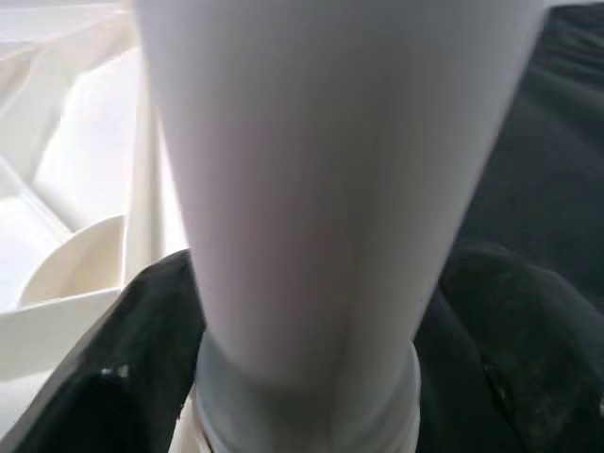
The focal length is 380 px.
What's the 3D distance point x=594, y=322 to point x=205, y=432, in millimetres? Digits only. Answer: 71
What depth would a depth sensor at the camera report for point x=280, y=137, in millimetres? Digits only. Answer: 57
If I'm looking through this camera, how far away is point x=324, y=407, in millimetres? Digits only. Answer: 60
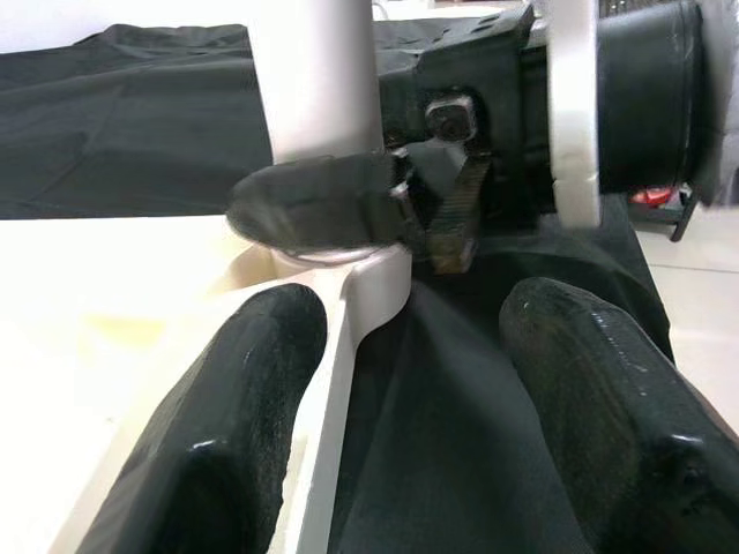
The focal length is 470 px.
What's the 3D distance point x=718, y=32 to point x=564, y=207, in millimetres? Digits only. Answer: 43
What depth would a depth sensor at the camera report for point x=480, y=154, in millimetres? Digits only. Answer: 118
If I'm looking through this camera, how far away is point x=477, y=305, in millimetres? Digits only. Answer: 184
